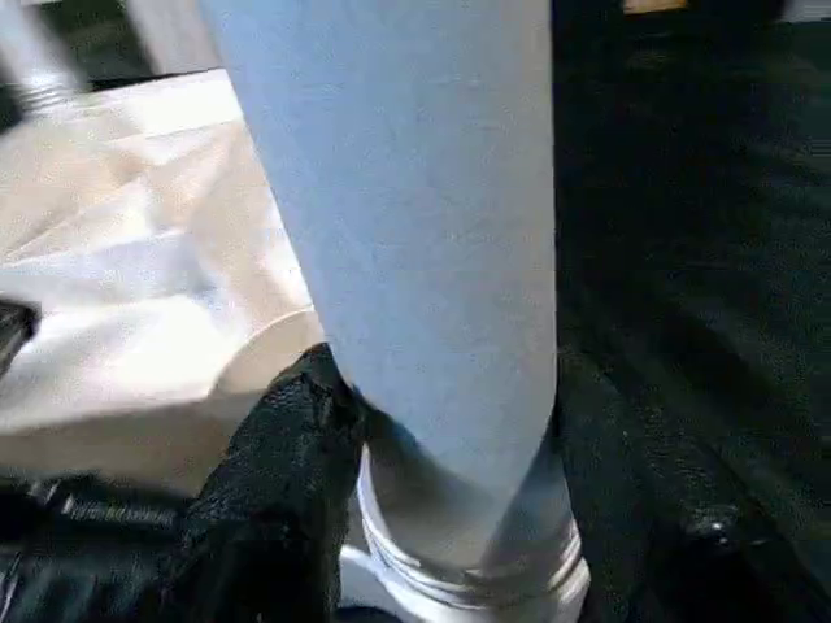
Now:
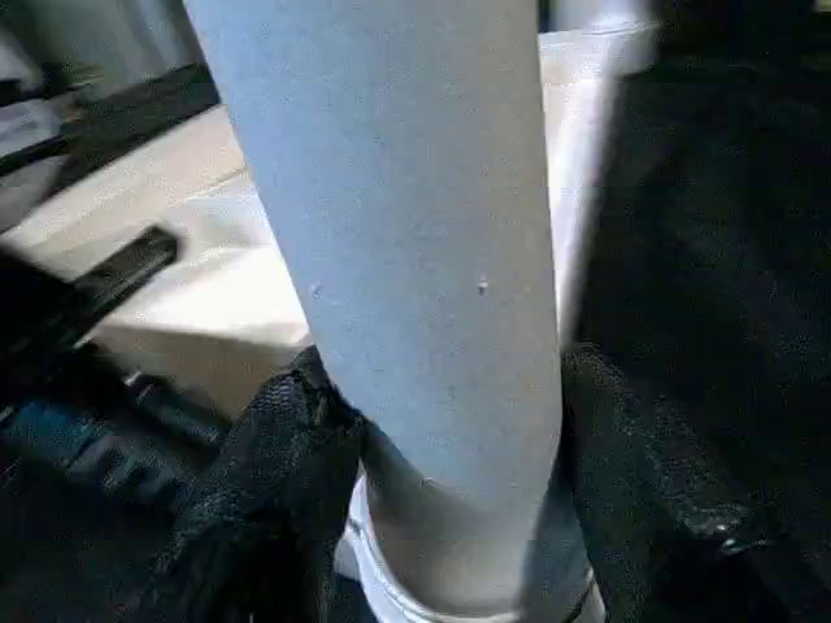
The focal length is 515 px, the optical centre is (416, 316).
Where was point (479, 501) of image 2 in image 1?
moved
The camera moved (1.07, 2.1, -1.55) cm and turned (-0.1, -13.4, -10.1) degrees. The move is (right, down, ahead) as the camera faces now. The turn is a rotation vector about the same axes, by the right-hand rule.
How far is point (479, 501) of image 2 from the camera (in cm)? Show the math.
Same point in image 1: it moved, so can't triangulate
Depth ≈ 7.4 cm
